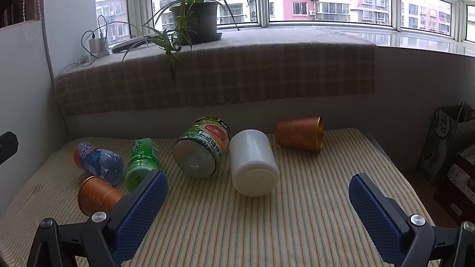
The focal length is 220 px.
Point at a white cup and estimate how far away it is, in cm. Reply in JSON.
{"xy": [254, 164], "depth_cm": 29.7}
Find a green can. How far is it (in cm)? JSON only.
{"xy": [198, 151], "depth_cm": 34.2}
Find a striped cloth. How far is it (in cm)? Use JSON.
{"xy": [291, 254], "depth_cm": 22.4}
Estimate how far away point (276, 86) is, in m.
0.500
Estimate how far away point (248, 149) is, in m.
0.327
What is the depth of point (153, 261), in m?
0.207
